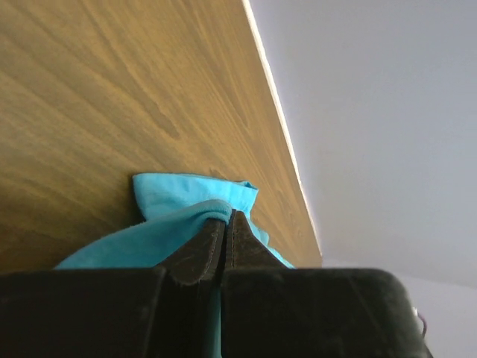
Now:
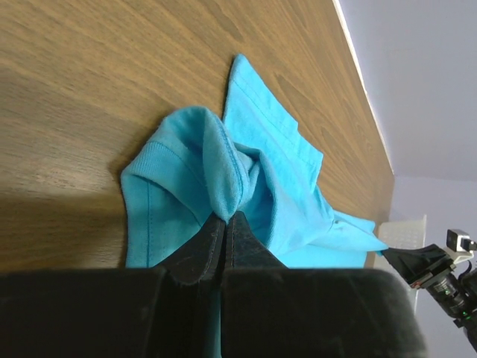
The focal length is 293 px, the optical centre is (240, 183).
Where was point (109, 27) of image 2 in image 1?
[9, 122]
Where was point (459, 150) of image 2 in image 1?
[377, 242]
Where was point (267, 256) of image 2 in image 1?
on the gripper
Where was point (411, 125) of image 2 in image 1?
[338, 216]
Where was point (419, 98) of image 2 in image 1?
[345, 195]
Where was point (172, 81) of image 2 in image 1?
[85, 179]
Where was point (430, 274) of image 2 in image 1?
out of view
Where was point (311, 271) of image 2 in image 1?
on the gripper
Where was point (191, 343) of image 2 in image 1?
on the gripper
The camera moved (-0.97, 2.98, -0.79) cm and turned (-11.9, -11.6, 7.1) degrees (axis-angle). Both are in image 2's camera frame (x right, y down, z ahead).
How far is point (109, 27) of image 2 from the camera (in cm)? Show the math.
Match in image 1: (9, 122)
Lens distortion: small
Corrected for the turn = (9, 122) rotated by (11.9, 11.6, -7.1) degrees = (75, 91)
Shift in y = 91 - 27 = 64 px
Pixels from centre = 91 - 183 = -92 px
Depth = (focal length × move down - pixels from centre × move ahead) / shift = (293 × 2.98 - (-92) × (-0.79)) / 64 = (873.14 - 72.68) / 64 = 800.46 / 64 = 12.5 cm
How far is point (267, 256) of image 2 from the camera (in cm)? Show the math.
Match in image 1: it moves with the camera, so can't triangulate
Depth by eye ≈ 8.6 cm
